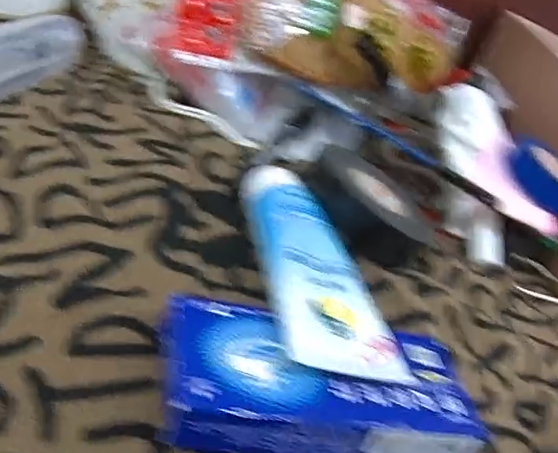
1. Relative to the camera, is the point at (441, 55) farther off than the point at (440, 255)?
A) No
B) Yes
B
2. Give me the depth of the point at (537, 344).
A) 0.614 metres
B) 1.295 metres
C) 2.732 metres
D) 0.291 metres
D
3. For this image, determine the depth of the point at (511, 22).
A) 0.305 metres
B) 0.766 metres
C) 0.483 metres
C
